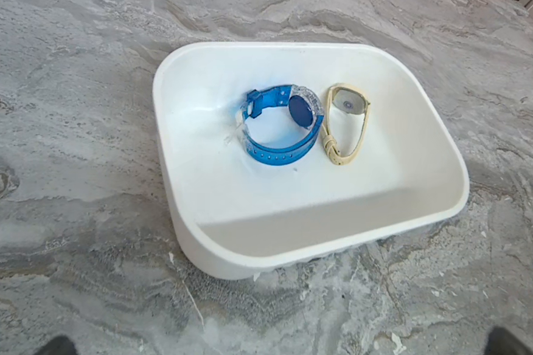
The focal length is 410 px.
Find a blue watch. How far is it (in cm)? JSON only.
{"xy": [297, 98], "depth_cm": 35.4}
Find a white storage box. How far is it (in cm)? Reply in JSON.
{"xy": [260, 217], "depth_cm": 31.2}
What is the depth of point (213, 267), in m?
0.250
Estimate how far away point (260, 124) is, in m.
0.355
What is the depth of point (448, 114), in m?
0.474
